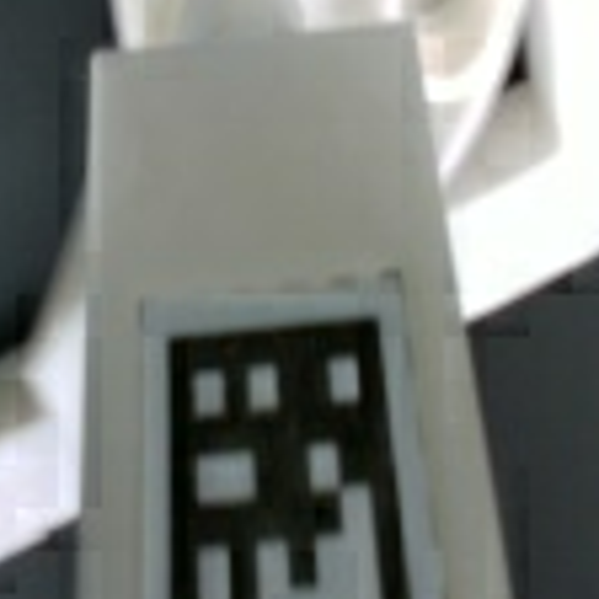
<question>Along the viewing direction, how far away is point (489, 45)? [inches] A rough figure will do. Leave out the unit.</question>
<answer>8</answer>
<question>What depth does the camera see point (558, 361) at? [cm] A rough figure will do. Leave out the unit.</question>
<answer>28</answer>
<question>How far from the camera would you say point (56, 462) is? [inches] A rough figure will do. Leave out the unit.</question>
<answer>9</answer>
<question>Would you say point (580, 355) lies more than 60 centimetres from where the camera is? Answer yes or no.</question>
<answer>No.</answer>
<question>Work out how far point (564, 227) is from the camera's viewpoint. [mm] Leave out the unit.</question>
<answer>229</answer>
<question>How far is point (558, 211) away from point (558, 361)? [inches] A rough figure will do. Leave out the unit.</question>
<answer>2</answer>
